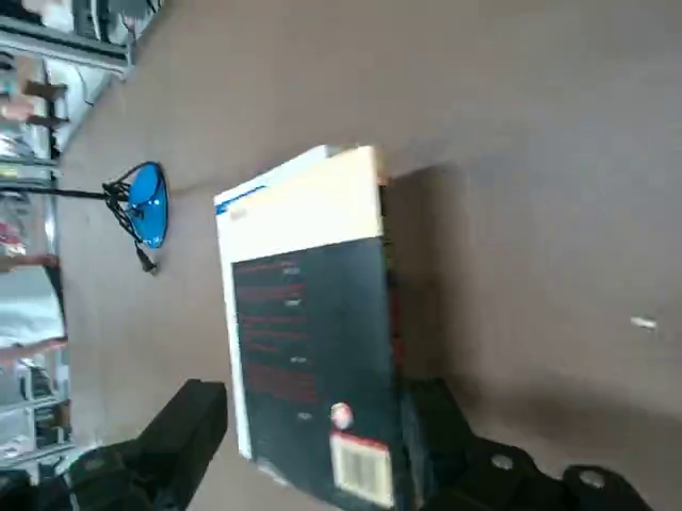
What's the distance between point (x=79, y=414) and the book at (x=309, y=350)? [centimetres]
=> About 166 centimetres, straight-line.
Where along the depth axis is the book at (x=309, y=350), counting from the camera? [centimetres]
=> 26 centimetres, roughly.
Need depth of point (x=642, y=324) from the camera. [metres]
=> Roughly 0.17 metres from the viewpoint.
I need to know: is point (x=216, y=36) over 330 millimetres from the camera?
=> yes
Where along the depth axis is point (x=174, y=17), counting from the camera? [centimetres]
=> I'd say 57 centimetres.
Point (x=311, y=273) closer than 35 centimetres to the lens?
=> yes
